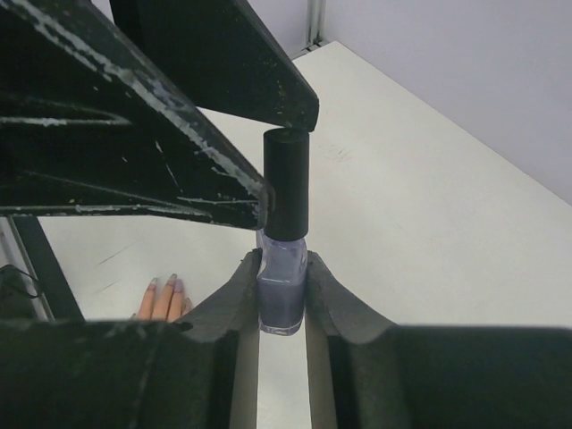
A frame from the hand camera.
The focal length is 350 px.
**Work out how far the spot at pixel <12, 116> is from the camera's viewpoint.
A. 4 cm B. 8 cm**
B

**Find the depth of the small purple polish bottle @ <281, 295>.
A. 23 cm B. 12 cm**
B

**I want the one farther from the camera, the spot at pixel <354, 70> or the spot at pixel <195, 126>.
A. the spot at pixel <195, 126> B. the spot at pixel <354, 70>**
B

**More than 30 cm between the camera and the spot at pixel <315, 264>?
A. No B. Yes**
A

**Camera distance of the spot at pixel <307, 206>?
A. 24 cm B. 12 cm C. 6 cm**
B

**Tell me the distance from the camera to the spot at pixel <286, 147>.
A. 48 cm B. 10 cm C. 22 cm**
B

